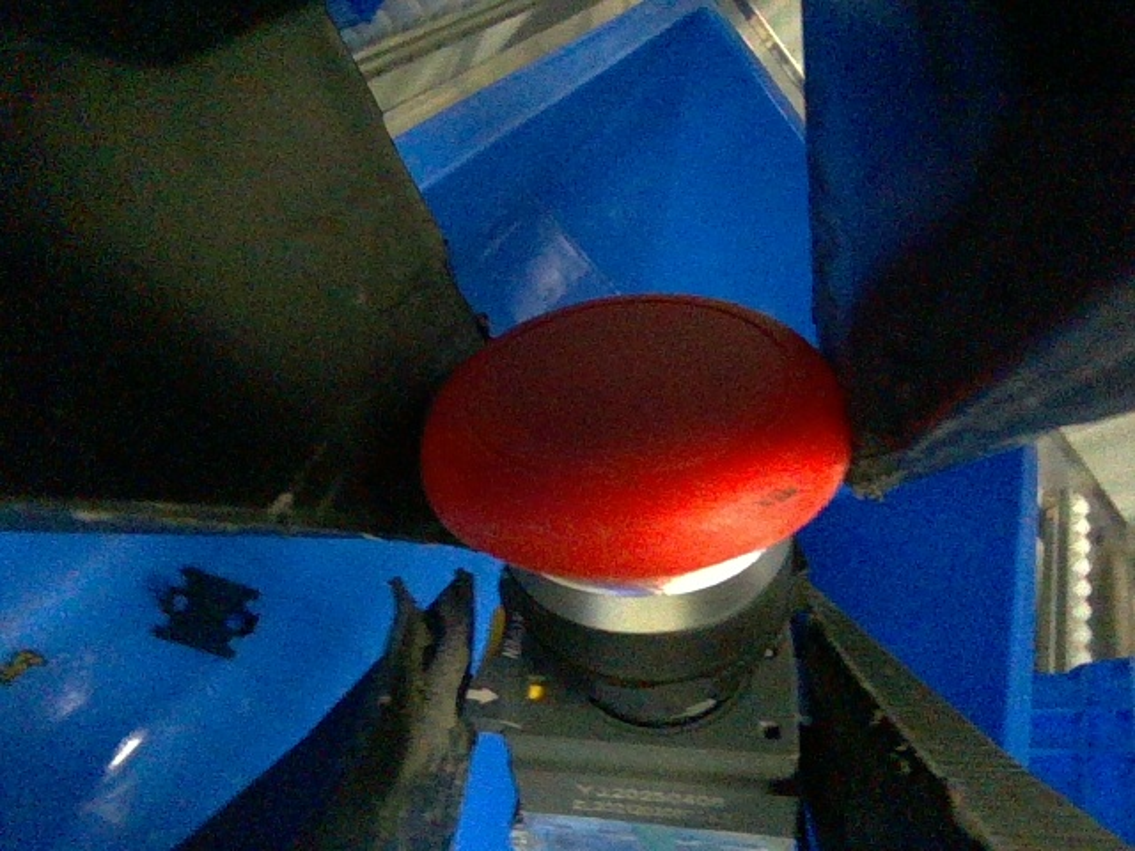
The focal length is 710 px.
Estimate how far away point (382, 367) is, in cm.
7.6
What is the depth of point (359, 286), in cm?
7.5
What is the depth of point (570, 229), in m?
0.45
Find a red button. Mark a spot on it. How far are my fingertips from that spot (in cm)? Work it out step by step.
Where the fingertips would meet: pixel (623, 593), depth ≈ 10.0 cm
Red button: pixel (641, 438), depth ≈ 6.3 cm
Forward = object depth − fingertip depth = 6.3 − 10.0 = -3.7 cm
Right of the fingertips ≈ -0.1 cm
Down from the fingertips ≈ -2.2 cm
Straight-line distance = √(forward² + right² + down²) = √((-3.7)² + (-0.1)² + (-2.2)²) = 4.3 cm
